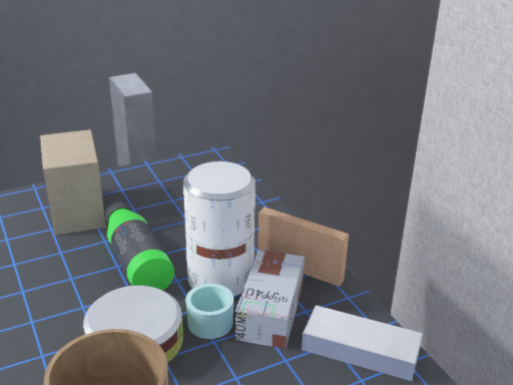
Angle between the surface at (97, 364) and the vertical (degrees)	2°
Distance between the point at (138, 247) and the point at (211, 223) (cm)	9.4 centimeters
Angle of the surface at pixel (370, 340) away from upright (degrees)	90°
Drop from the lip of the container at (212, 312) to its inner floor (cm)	2.2 centimeters
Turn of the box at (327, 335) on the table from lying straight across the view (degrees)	21°
